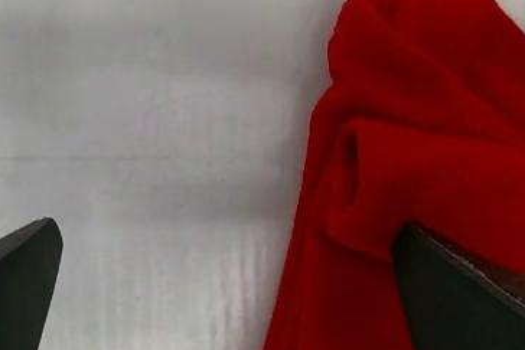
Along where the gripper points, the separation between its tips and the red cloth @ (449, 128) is 2.4 cm.
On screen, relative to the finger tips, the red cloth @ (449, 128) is higher.
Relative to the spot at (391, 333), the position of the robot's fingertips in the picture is higher.
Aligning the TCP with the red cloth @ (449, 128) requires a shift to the right.
